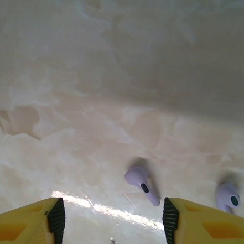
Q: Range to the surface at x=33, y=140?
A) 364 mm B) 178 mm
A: B) 178 mm
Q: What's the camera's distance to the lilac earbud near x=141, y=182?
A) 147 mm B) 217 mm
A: A) 147 mm
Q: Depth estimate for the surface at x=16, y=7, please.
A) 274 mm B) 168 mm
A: B) 168 mm
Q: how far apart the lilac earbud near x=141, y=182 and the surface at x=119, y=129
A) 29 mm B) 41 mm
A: B) 41 mm
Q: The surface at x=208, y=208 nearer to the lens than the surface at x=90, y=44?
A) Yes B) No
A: A) Yes
